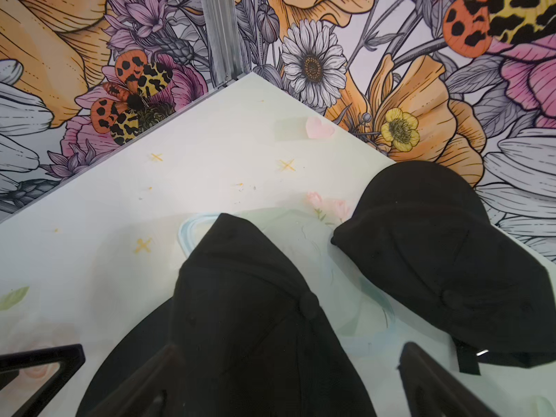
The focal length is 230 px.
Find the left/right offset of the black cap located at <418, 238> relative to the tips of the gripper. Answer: right 12.1 centimetres
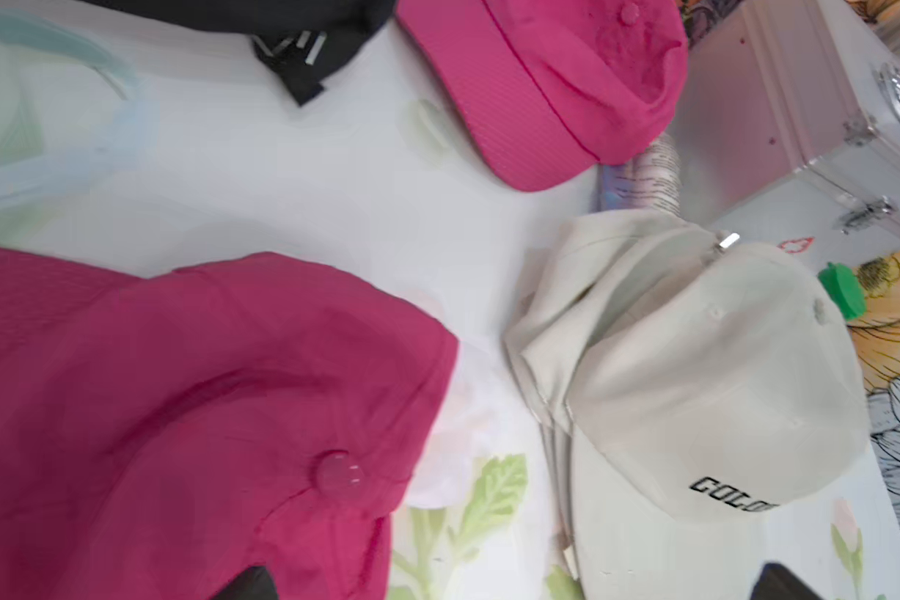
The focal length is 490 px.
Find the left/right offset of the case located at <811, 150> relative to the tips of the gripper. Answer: right 20.8 centimetres
